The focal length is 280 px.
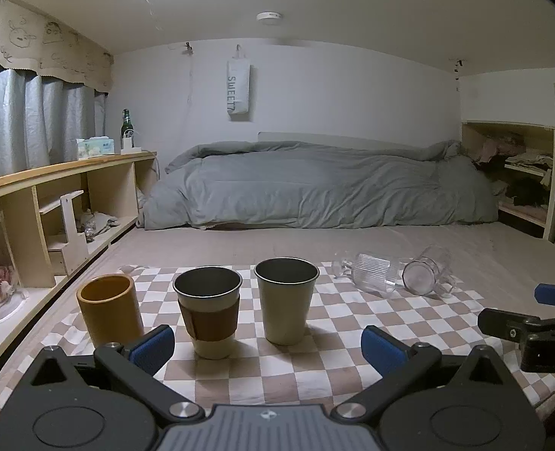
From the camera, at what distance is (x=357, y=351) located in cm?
34.8

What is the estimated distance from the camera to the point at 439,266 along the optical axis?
0.497m

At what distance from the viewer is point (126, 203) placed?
3.763 ft

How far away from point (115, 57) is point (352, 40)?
134.7 centimetres

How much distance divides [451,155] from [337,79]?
2.872ft

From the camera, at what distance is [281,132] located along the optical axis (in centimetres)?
150.5

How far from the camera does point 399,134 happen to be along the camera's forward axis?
1.584 meters

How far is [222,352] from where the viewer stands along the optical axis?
1.079 feet

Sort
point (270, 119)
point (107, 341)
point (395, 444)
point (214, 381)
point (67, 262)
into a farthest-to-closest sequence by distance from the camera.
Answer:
1. point (270, 119)
2. point (67, 262)
3. point (214, 381)
4. point (107, 341)
5. point (395, 444)

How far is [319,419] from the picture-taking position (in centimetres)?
5.3

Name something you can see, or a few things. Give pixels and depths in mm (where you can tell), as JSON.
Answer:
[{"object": "mug", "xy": [424, 275], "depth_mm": 481}, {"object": "orange cup", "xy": [109, 307], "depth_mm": 244}, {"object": "grey duvet", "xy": [318, 186], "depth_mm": 1239}, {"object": "brown sleeve", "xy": [211, 326], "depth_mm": 306}, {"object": "steel cup", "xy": [286, 299], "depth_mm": 334}, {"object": "ribbed glass", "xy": [377, 271]}]

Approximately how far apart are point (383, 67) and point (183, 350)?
1.782m

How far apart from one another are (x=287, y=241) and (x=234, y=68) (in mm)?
949

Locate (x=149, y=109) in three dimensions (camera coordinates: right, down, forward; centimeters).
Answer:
(-69.4, -66.6, 136.5)

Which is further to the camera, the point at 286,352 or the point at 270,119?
the point at 270,119

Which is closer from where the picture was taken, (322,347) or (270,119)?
(322,347)

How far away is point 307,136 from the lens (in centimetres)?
151.9

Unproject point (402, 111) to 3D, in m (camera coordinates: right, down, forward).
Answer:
(0.777, -0.733, 1.545)
